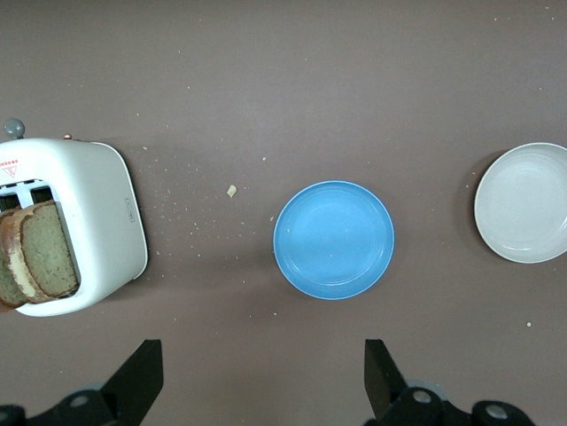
(1) Looking at the picture, what's the actual width of the blue plate near 332,240?
Solution: 20.0 centimeters
(2) Need the farther of the white toaster and the beige plate near 524,201 from the camera.
Solution: the beige plate
